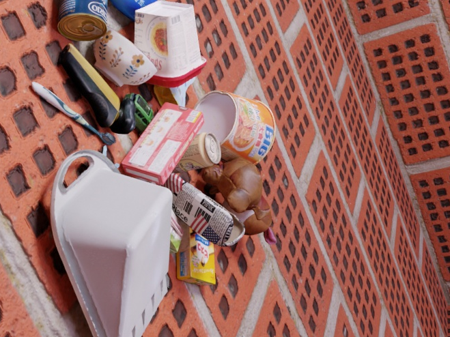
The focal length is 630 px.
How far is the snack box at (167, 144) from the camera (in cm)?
103.7
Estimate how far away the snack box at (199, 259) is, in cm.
112.7
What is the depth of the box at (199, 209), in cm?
104.4
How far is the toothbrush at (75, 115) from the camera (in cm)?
93.5
